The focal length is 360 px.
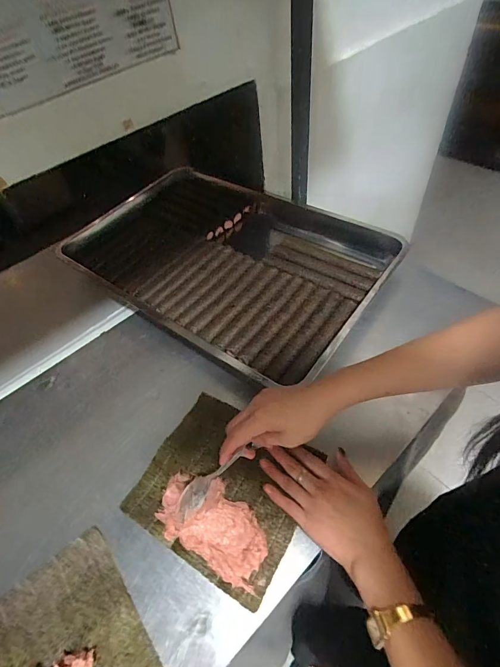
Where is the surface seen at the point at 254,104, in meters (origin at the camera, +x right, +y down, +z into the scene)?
(0.008, -0.412, 0.644)

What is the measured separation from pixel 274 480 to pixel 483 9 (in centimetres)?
93.4

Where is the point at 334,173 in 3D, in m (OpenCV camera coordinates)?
(0.321, -0.608, 1.360)

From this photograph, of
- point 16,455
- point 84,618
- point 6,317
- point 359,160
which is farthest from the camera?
point 359,160

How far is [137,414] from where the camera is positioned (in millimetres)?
529

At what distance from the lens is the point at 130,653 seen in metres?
0.363

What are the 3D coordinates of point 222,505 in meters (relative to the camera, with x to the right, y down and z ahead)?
(-0.033, 0.205, 0.426)

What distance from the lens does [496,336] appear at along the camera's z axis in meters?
0.338

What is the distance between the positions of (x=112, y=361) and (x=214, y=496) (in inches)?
11.07

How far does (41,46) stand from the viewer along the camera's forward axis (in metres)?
0.401

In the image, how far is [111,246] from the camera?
71.4 cm

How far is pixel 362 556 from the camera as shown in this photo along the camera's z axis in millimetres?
342

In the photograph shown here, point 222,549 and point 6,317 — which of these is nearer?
point 222,549

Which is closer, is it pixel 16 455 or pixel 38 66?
pixel 38 66

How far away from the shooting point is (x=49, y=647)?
37.1 centimetres

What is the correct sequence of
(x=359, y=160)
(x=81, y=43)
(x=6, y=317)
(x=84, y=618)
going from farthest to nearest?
1. (x=359, y=160)
2. (x=6, y=317)
3. (x=81, y=43)
4. (x=84, y=618)

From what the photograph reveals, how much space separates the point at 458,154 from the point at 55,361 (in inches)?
43.04

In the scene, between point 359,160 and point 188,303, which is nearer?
point 188,303

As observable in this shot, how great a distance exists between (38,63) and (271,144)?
43.1cm

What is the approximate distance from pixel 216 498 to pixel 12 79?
53.9cm

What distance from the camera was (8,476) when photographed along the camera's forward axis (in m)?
0.499

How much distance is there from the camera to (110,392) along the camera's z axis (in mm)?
556

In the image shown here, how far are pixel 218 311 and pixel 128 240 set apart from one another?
26.3cm
